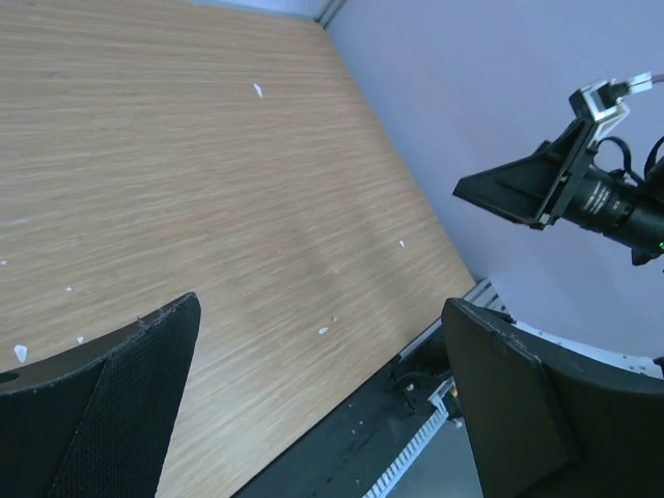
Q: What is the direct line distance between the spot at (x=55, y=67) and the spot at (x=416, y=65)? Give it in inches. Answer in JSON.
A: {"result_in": 26.2}
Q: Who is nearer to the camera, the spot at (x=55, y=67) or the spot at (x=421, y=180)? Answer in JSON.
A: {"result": "spot at (x=55, y=67)"}
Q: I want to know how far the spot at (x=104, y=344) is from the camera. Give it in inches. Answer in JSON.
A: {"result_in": 3.8}
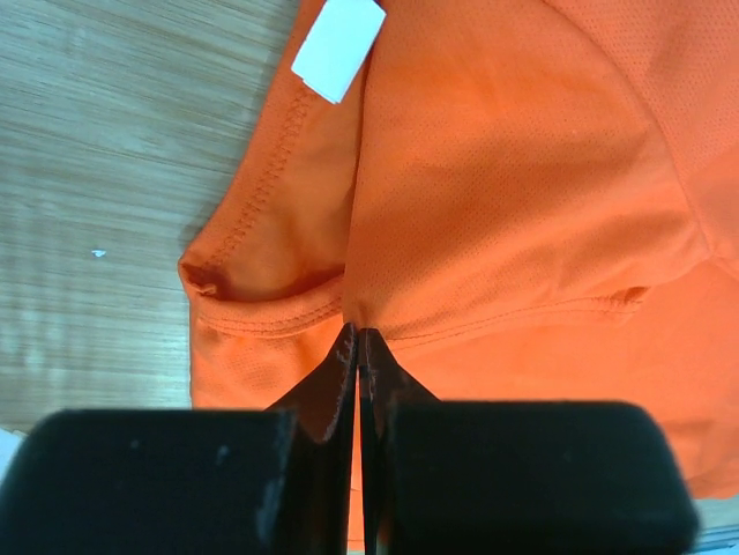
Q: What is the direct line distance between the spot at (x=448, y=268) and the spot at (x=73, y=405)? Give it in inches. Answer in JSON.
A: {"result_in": 6.3}
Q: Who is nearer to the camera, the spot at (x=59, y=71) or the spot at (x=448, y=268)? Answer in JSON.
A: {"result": "spot at (x=59, y=71)"}
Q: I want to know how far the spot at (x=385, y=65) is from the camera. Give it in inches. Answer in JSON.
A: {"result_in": 5.1}
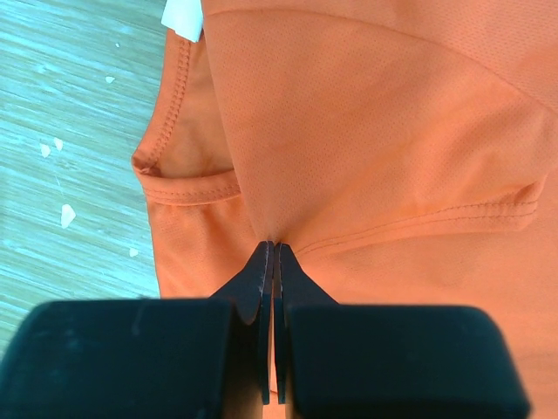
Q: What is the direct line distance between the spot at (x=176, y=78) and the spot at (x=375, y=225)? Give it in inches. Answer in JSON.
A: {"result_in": 5.1}
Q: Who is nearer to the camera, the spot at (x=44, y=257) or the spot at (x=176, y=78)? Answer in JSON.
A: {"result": "spot at (x=176, y=78)"}
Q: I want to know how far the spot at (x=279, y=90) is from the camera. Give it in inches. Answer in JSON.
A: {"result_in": 6.4}
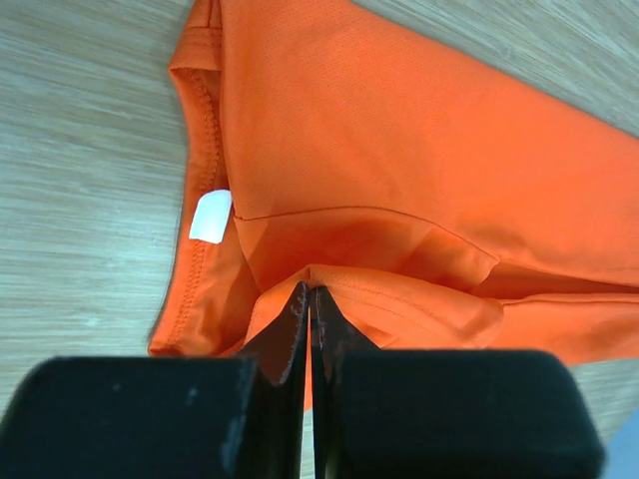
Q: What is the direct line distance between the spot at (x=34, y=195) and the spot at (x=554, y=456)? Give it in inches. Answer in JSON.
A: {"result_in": 7.2}
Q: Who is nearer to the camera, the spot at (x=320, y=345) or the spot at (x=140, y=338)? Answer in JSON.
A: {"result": "spot at (x=320, y=345)"}
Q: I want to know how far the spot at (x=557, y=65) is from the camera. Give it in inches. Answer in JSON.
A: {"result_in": 8.9}
